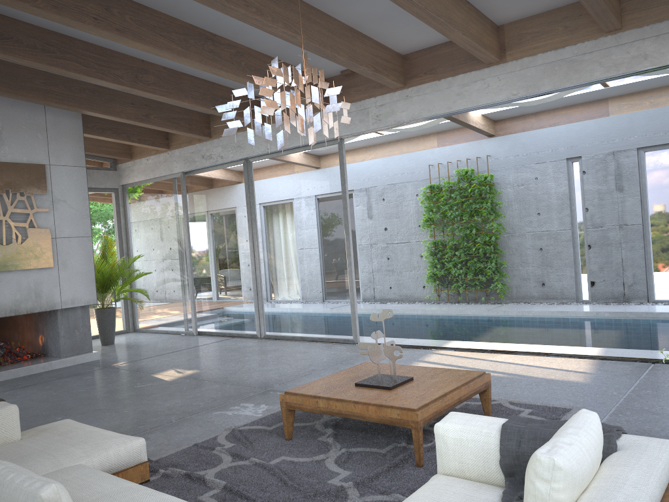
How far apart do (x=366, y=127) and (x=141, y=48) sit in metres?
2.87

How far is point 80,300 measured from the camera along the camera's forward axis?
7880 millimetres

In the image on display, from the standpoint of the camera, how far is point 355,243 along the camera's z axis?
12849 millimetres

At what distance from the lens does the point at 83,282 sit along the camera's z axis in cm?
793

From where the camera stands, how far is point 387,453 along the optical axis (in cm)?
365

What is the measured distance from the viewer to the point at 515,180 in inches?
412

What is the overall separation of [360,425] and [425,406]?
912mm

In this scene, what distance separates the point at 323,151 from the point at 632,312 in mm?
5091

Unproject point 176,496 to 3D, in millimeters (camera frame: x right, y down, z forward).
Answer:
(-887, 1379, 3257)

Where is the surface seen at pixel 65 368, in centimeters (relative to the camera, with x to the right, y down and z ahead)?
(-351, 153, 757)

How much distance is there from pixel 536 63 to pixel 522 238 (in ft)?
16.5

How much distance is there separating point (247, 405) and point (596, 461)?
359 cm

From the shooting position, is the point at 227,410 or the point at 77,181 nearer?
the point at 227,410

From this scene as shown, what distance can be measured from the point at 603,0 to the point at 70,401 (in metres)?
6.10

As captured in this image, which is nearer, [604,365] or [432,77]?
[604,365]

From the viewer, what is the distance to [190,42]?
19.2 ft

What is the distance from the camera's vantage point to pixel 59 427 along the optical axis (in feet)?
12.2

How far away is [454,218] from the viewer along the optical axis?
1116 cm

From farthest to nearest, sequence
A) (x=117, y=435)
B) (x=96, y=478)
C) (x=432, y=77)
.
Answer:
(x=432, y=77) > (x=117, y=435) > (x=96, y=478)

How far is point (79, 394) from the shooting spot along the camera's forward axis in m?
6.00

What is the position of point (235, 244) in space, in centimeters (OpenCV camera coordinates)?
(-155, -11, 909)

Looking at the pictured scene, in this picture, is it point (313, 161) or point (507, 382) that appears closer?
point (507, 382)

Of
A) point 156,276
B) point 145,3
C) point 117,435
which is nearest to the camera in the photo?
point 117,435
